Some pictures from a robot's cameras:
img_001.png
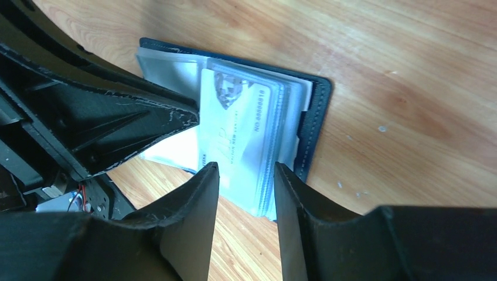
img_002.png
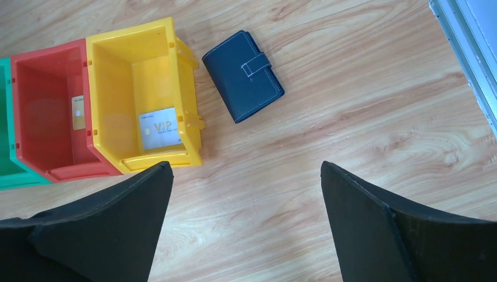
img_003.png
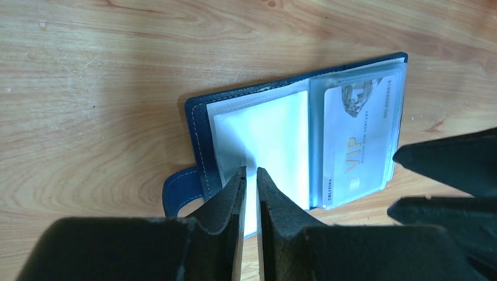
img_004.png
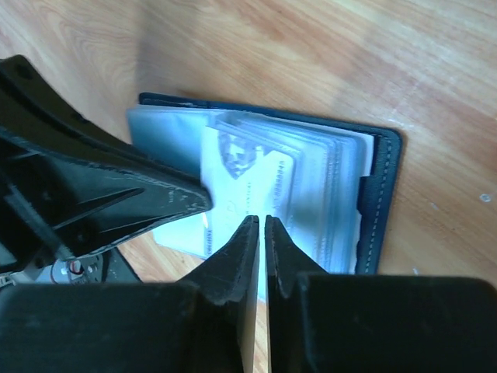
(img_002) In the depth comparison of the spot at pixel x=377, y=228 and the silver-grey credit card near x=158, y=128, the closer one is the spot at pixel x=377, y=228.
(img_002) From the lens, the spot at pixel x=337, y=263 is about 0.319 m away.
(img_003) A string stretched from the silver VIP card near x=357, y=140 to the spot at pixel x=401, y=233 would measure 0.144 m.
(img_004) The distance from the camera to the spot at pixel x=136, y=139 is 0.194 m.
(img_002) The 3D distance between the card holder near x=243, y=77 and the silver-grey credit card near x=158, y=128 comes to 0.146 m.
